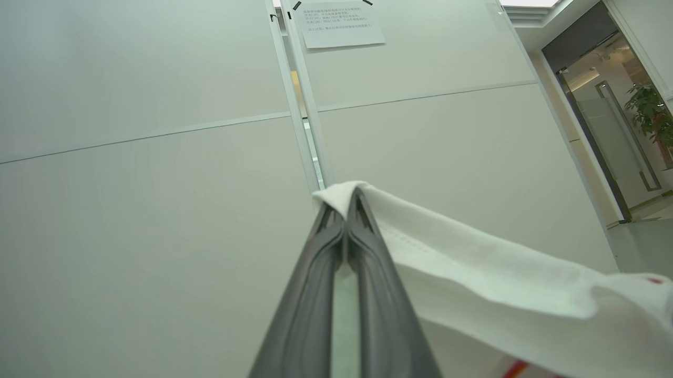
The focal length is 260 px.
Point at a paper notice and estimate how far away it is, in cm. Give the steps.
Position in the image: (341, 24)
Opposite edges: (296, 26), (376, 22)
Span in the image = sqrt((376 - 296)^2 + (26 - 22)^2) = 80 px
Actual span ≈ 30.1 cm
Distance = focal length * actual span / span in the image = 260 * 30.1 / 80 = 97.8 cm
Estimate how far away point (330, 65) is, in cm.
88.2
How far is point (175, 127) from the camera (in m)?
0.757
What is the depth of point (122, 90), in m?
0.756
